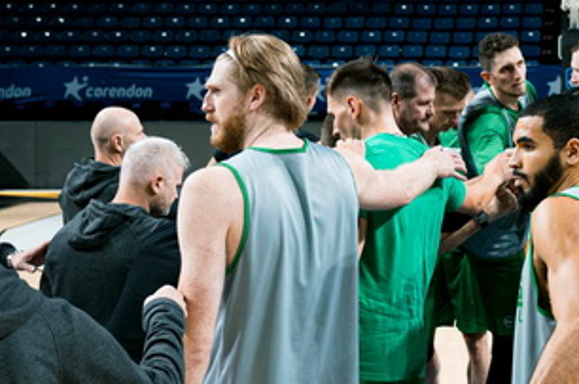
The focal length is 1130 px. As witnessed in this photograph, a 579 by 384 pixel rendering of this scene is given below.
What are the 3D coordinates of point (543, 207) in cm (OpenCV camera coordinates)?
(55, 3, 240)

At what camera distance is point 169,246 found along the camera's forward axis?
3254mm

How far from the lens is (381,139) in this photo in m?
3.56

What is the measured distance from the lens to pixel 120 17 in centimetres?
1925

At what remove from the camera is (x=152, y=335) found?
7.61 ft

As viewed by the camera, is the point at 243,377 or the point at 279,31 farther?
the point at 279,31

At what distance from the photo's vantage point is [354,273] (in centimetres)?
284

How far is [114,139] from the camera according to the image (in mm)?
4248

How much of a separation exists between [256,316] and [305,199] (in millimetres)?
304

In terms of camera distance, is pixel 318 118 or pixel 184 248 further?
pixel 318 118

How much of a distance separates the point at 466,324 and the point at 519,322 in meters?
2.91

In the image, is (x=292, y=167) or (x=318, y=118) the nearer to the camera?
(x=292, y=167)

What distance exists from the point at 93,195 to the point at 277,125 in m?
1.42

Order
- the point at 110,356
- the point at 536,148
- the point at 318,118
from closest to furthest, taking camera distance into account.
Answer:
the point at 110,356
the point at 536,148
the point at 318,118

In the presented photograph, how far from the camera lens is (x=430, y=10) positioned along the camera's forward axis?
1859 cm

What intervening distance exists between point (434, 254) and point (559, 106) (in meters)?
1.09

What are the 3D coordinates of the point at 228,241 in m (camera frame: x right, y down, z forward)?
(-0.14, 0.11, 2.59)

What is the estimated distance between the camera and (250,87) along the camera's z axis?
2759 millimetres

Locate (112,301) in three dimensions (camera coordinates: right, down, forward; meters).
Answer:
(-0.51, 0.32, 3.34)

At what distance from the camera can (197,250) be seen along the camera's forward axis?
8.26 ft

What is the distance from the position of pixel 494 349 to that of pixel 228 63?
8.42 feet

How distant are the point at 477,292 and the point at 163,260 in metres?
2.34

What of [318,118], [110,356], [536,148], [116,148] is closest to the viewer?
[110,356]
